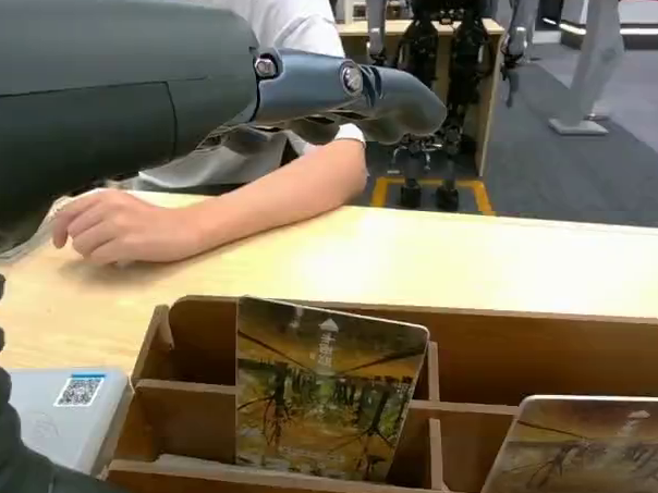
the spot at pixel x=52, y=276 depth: 434 mm.
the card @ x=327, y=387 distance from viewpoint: 142 mm.
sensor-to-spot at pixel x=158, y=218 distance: 429 mm.
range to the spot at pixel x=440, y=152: 2406 mm.
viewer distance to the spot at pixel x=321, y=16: 580 mm.
